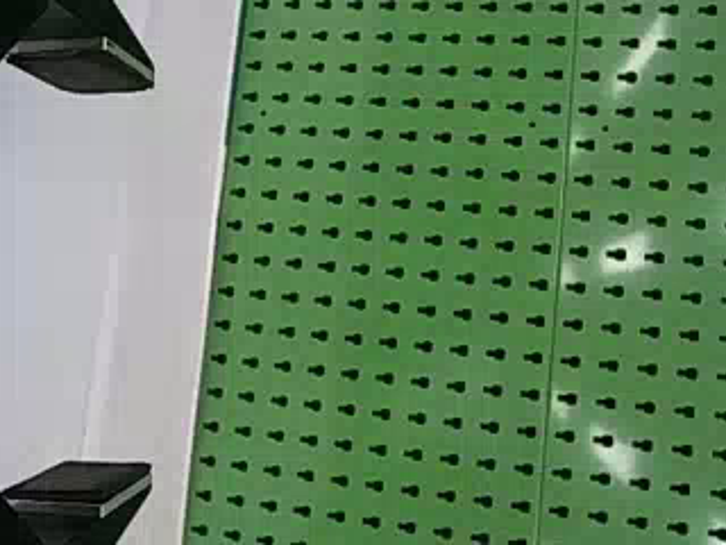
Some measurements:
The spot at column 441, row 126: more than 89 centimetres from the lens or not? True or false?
False

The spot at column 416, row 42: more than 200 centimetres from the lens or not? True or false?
False

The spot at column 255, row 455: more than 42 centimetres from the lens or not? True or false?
True

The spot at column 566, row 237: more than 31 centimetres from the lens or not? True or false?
True

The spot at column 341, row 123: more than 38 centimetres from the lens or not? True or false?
True

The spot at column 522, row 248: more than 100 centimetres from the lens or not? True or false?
False

